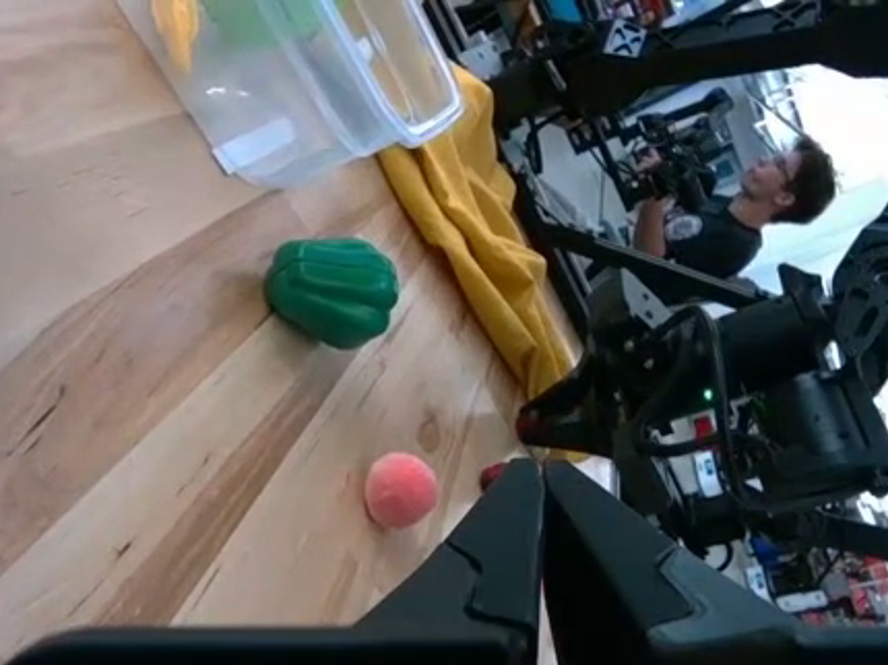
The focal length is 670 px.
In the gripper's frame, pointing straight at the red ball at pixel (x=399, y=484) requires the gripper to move down.
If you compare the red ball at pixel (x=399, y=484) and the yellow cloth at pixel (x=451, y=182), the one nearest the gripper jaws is the red ball.
